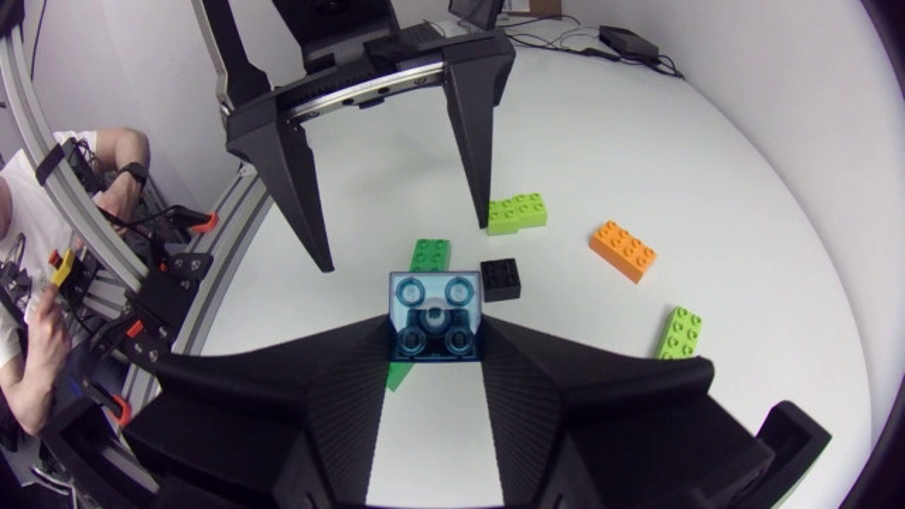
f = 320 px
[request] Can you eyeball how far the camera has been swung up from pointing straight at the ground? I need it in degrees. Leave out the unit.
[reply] 39
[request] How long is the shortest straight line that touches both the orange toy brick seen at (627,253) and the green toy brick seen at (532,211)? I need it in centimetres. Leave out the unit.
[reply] 5.2
